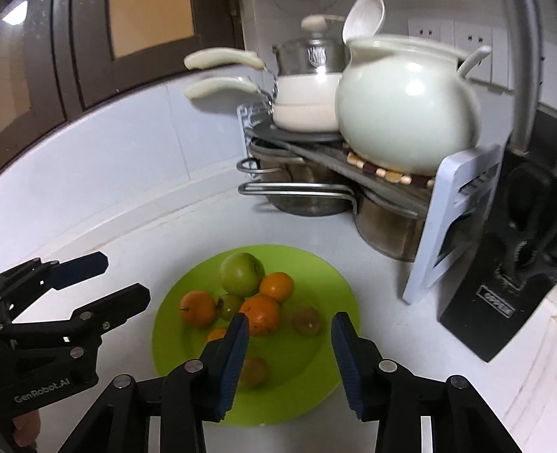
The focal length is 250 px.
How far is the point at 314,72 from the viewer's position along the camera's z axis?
301mm

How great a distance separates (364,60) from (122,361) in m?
0.401

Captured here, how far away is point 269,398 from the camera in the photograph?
175mm

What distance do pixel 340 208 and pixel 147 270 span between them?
323 mm

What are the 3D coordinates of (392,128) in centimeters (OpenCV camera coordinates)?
(9.4, -8.5, 18.4)

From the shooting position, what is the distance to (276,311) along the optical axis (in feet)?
0.743

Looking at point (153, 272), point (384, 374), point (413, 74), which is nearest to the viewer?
point (384, 374)

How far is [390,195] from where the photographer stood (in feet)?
0.683

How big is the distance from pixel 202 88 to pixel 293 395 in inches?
17.59

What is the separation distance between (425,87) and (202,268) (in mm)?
312

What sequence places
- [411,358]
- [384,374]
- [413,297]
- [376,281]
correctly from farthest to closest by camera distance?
[376,281] > [413,297] > [411,358] > [384,374]

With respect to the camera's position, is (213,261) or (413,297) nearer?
(413,297)

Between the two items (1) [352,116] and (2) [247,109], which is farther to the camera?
(2) [247,109]

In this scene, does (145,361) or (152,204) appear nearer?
(145,361)

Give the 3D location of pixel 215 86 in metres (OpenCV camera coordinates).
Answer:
(-0.107, -0.237, 0.363)

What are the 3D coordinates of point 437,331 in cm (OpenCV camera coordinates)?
(17.1, 10.9, 21.1)

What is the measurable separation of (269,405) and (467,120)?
29.3 cm

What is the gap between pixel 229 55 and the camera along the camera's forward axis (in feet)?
1.050

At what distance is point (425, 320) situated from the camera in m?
0.226

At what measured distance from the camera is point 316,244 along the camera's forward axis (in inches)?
13.83

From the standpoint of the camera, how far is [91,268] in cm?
15.6

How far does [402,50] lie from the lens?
0.473 feet

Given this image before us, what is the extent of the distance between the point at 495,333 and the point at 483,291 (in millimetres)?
47
